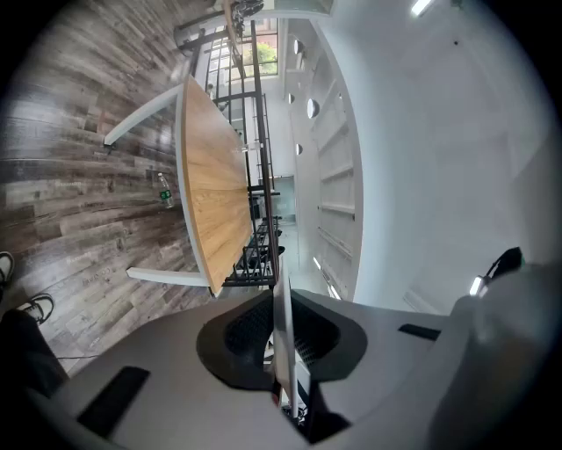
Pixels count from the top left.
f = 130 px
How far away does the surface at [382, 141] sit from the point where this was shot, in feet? About 4.2 feet from the camera.
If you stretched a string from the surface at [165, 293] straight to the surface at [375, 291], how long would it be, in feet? My estimate is 8.9 feet.
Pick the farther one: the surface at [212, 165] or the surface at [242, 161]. Farther: the surface at [242, 161]
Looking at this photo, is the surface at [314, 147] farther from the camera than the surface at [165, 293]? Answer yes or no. Yes.
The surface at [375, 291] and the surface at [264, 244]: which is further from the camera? the surface at [264, 244]
